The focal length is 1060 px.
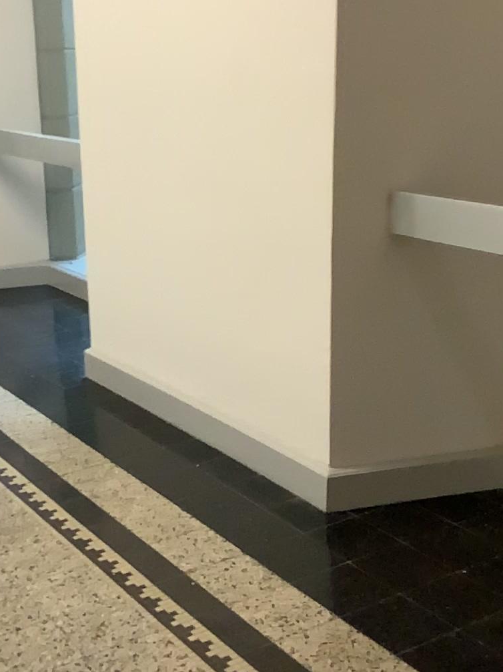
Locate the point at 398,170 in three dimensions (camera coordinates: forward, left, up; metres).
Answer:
(3.06, -0.42, 0.47)

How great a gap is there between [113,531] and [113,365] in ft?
4.13

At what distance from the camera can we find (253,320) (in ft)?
11.2

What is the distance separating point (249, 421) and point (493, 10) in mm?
1461

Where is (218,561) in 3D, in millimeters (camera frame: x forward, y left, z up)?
(2933, 91, -620)

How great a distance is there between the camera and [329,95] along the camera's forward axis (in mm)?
2925

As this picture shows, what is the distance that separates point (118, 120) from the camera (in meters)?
3.93

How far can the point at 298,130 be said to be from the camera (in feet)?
10.0

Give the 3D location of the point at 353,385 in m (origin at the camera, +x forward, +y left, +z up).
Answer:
(3.18, -0.30, -0.15)

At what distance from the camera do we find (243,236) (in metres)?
3.39

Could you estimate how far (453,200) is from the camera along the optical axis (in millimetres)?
2915

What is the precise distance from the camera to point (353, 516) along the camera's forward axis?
3.22 m

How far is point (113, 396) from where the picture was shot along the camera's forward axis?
4.24 m

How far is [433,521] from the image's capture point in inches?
125
